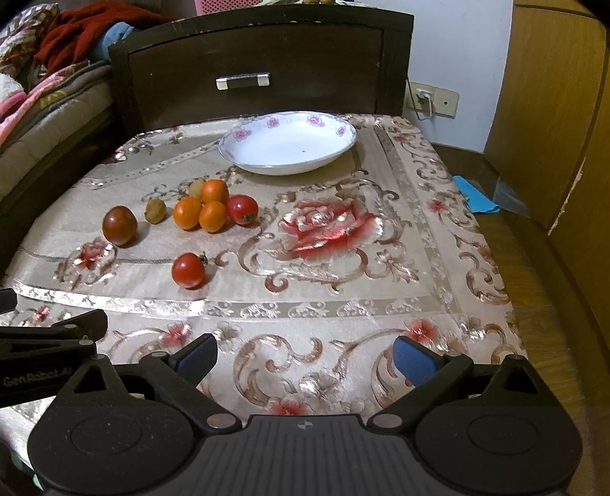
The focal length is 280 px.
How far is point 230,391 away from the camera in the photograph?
6.30 inches

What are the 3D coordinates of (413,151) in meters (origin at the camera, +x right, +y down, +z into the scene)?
(0.154, -0.140, 0.371)

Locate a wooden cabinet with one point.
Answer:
(565, 114)

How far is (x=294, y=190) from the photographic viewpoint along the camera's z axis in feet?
1.02

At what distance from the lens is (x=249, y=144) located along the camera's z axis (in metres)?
0.38

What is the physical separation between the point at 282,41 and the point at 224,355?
446 mm

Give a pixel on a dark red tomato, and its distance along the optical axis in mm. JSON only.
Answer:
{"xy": [119, 225], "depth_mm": 243}

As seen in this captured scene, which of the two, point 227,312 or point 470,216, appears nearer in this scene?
point 227,312

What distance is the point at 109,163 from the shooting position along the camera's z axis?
40.1 cm

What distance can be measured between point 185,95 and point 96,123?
0.20 meters

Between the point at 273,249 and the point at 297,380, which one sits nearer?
the point at 297,380

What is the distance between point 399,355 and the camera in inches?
4.54

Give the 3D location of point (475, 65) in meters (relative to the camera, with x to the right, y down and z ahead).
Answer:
(0.523, -0.582, 0.627)

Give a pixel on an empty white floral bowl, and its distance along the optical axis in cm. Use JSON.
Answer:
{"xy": [288, 142], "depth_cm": 38.4}

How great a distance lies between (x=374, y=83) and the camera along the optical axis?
1.330ft

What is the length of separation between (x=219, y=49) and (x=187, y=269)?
38.8 centimetres

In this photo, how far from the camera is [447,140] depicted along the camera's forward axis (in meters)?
0.82

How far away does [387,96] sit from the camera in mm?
418

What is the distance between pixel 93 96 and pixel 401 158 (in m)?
0.56

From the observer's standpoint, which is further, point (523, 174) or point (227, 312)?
point (523, 174)
